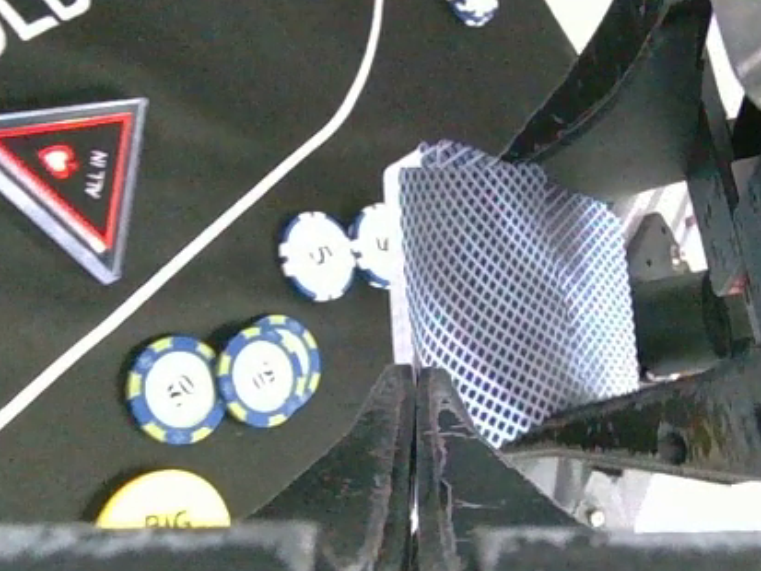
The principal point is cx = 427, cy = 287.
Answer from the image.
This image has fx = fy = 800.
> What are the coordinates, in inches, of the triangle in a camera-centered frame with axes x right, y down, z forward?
(-5.0, -1.8, 10.7)
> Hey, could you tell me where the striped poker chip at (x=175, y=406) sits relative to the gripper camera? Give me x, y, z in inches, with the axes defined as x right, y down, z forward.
(-3.6, 1.7, 11.4)
